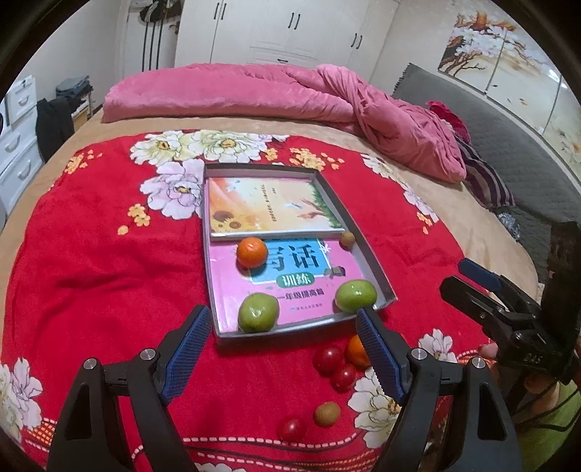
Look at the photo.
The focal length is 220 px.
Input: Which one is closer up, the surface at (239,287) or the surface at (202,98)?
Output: the surface at (239,287)
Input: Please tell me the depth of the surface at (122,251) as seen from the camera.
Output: 9.3 inches
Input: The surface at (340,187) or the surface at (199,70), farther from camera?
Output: the surface at (199,70)
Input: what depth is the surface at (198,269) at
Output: 10.3 inches
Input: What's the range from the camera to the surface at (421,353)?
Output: 2.8 inches
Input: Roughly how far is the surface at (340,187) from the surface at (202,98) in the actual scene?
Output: 20.3 inches
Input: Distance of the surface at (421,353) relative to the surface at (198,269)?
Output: 9.9 inches
